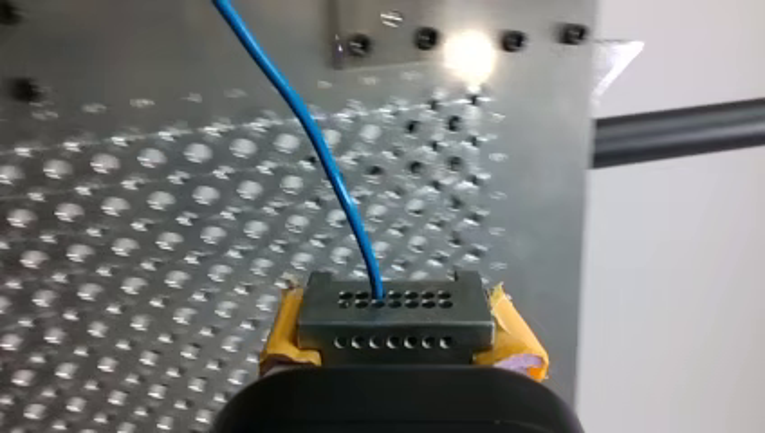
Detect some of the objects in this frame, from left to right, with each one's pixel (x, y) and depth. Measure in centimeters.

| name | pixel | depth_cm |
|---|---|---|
| black bolt | [22, 89] | 22.8 |
| metal plate | [161, 197] | 25.2 |
| black bolt | [358, 46] | 24.1 |
| black bolt | [426, 38] | 24.6 |
| black bolt | [511, 40] | 25.4 |
| black bolt | [574, 33] | 25.8 |
| black pole | [670, 134] | 31.7 |

